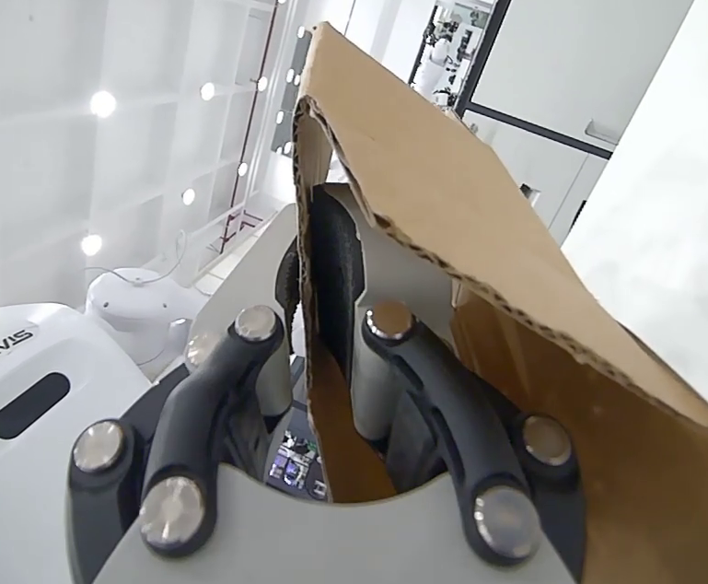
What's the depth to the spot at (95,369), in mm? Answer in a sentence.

The spot at (95,369) has a depth from the camera of 416mm.

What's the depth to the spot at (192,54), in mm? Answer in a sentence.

The spot at (192,54) has a depth from the camera of 5371mm.

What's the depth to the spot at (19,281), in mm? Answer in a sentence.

The spot at (19,281) has a depth from the camera of 4422mm.

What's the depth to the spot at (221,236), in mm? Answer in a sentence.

The spot at (221,236) has a depth from the camera of 7272mm.

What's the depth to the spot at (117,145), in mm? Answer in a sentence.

The spot at (117,145) has a depth from the camera of 4919mm.

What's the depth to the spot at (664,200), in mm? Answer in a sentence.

The spot at (664,200) has a depth from the camera of 445mm.

